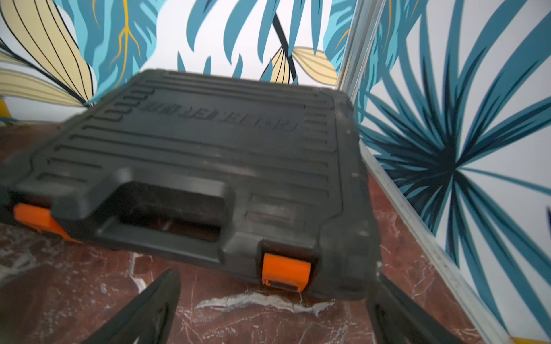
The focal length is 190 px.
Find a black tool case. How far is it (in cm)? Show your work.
Location: (232, 156)
Opposite edges: (58, 132), (370, 203)
Apparent span = √((370 − 58)² + (203 − 132)²) = 320 px
Real span ≈ 34.2 cm
Distance from the camera = focal length × real span ÷ apparent span = 190 × 34.2 ÷ 320 = 20.3 cm
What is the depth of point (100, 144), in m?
0.211
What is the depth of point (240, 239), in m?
0.149
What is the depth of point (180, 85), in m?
0.305
